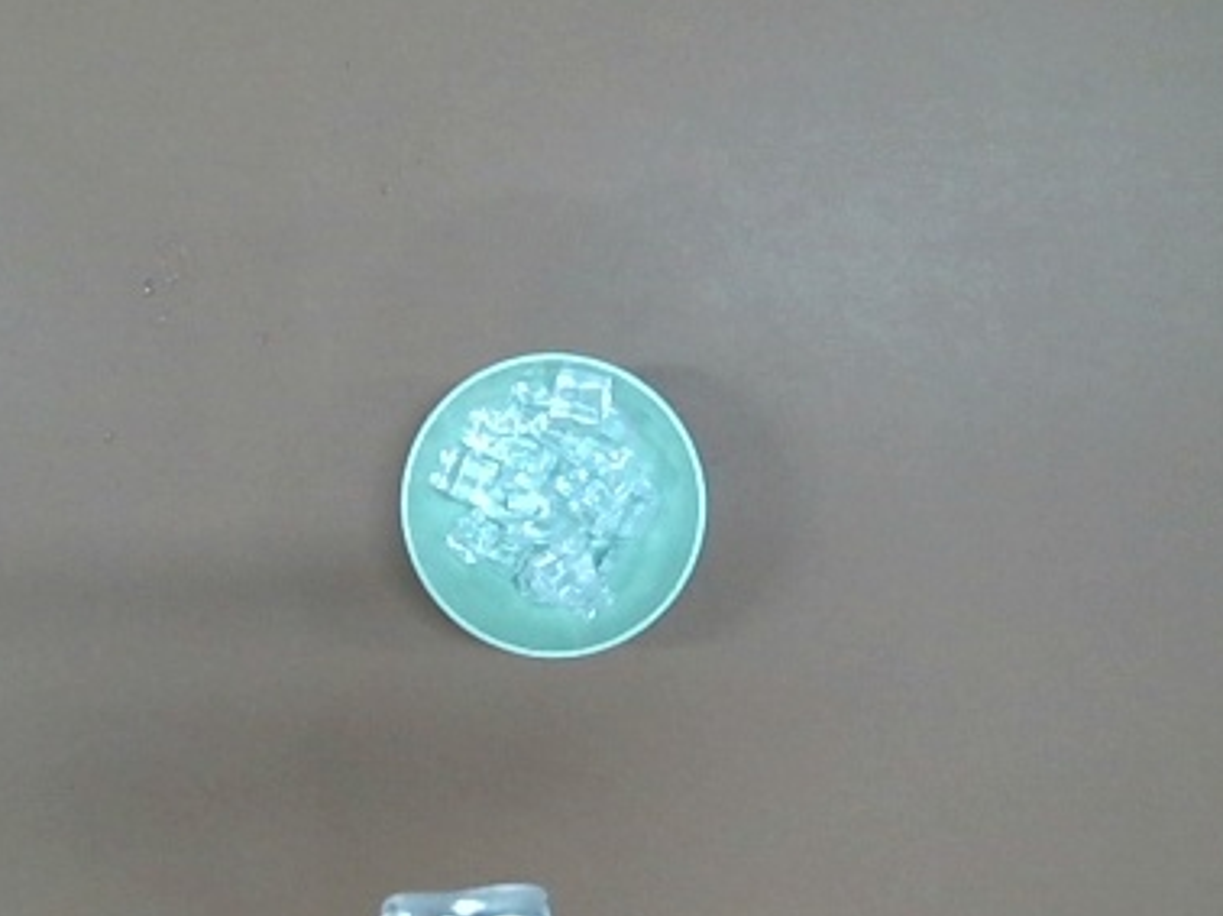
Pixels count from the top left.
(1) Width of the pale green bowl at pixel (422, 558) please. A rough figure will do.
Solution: 0.14 m
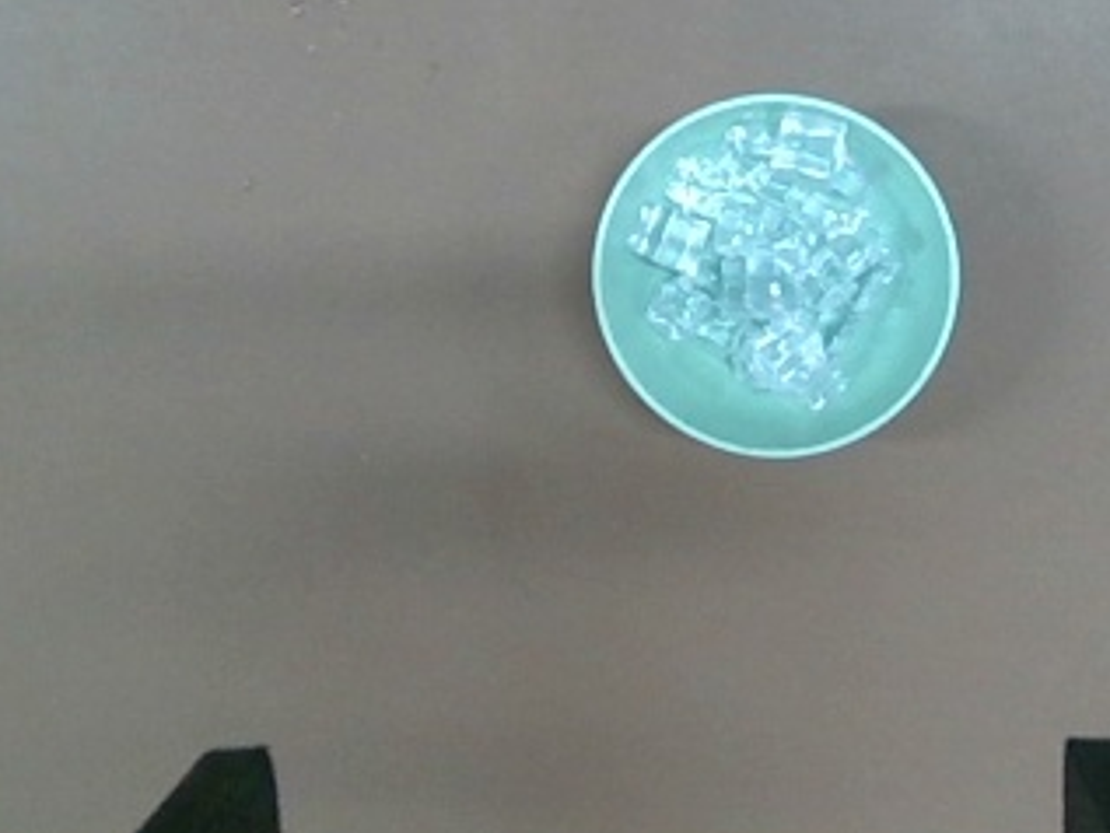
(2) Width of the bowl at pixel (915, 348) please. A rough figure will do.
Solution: 0.14 m
